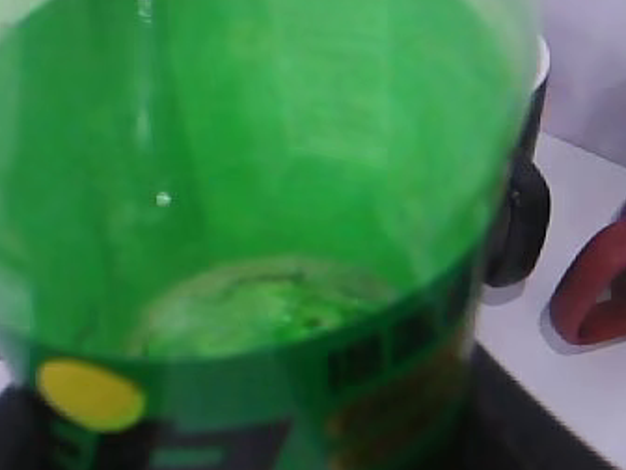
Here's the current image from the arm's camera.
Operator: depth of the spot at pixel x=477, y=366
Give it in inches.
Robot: Around 4.1 inches.
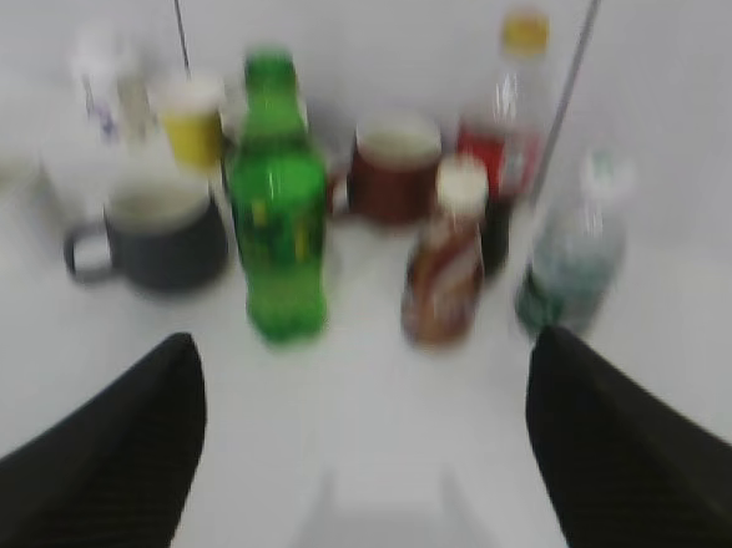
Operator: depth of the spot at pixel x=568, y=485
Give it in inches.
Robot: Around 4.1 inches.
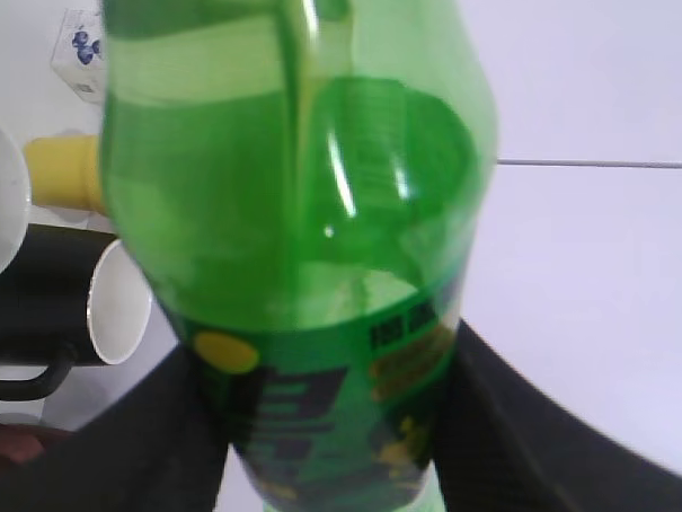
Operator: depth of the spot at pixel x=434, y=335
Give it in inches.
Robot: Around 3.6 inches.
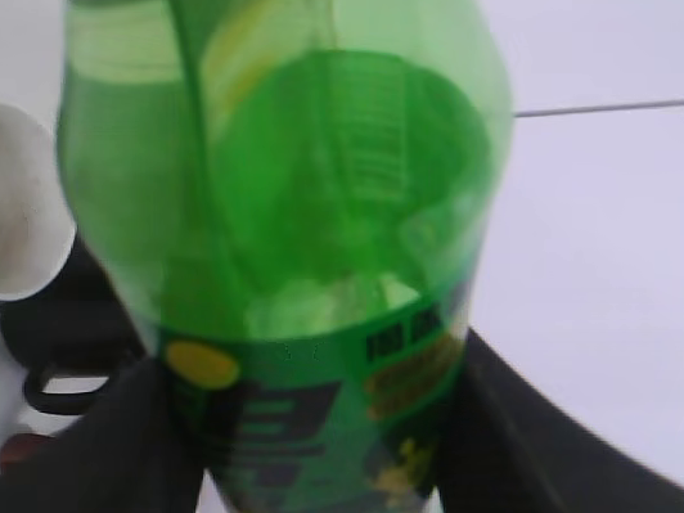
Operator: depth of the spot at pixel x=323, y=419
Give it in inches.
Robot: Around 3.5 inches.
